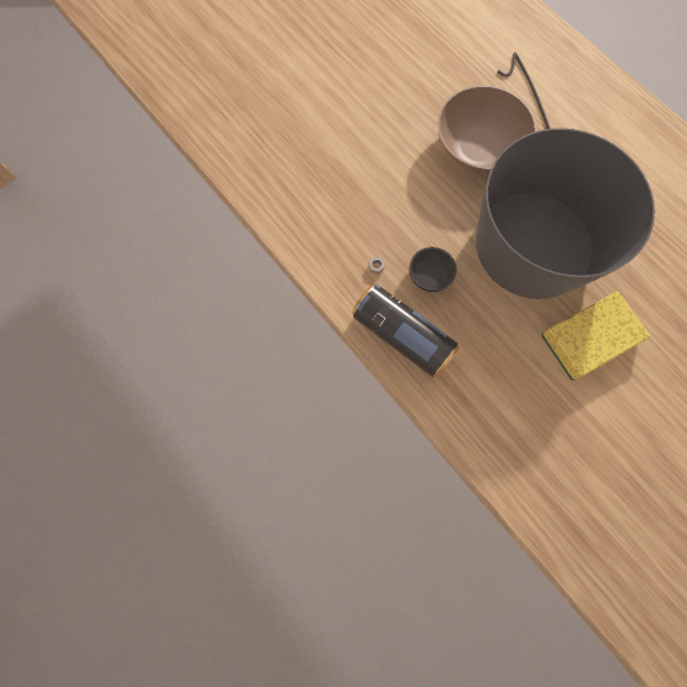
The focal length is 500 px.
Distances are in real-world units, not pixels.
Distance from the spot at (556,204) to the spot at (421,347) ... 30.4 centimeters
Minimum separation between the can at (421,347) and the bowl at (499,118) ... 20.8 centimeters
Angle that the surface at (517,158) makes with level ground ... 82 deg
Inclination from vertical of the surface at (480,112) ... 46 deg
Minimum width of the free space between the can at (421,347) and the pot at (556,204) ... 10.5 centimeters
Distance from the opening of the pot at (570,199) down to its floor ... 11.1 centimeters
